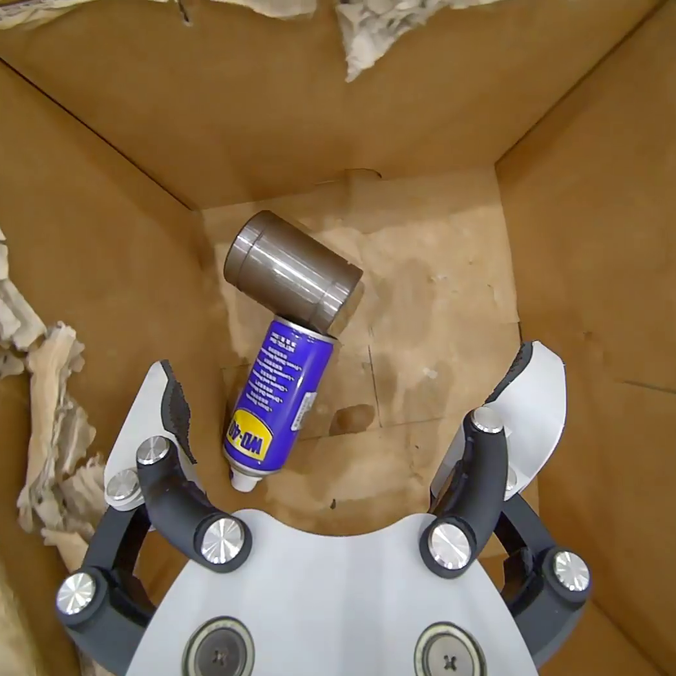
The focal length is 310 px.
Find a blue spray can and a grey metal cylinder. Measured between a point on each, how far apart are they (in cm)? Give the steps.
Blue spray can: pixel (278, 401), depth: about 17.9 cm
Grey metal cylinder: pixel (291, 267), depth: about 16.9 cm
Gap in the image plane: about 7.4 cm
Depth gap = 17.9 - 16.9 = 1.0 cm
Total distance = sqrt(gap in the image plane^2 + depth gap^2) = sqrt(7.4^2 + 1.0^2) = 7.5 cm
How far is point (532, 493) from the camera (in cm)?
22.0
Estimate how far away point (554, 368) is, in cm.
8.3
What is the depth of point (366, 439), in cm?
22.6
